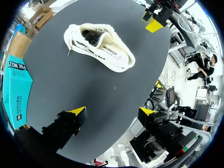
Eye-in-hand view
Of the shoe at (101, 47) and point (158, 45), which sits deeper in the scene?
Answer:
point (158, 45)
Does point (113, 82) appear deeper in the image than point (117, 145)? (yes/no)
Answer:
No
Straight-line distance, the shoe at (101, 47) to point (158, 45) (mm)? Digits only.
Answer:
284
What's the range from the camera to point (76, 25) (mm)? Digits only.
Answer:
144
